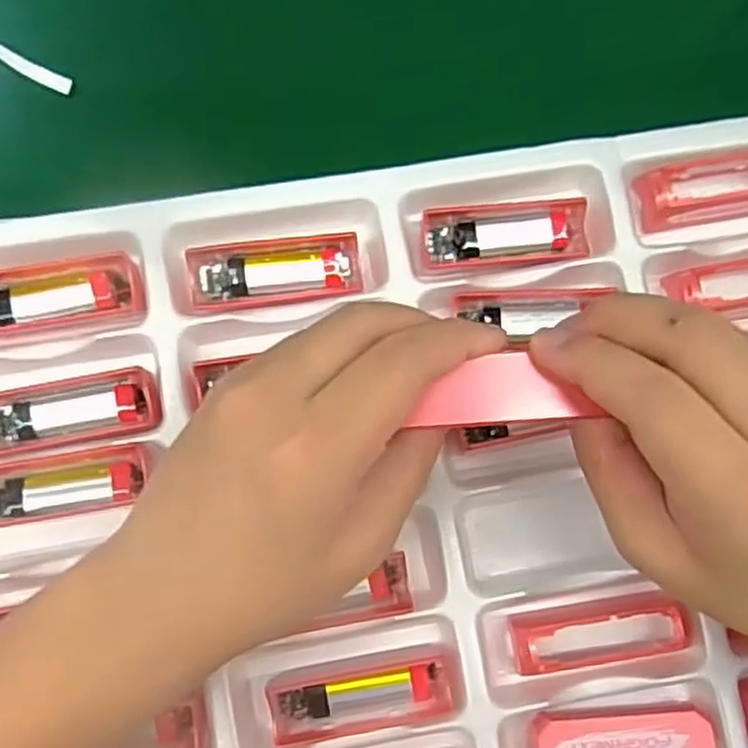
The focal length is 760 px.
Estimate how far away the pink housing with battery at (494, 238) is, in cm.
36.9
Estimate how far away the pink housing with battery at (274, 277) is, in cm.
35.5
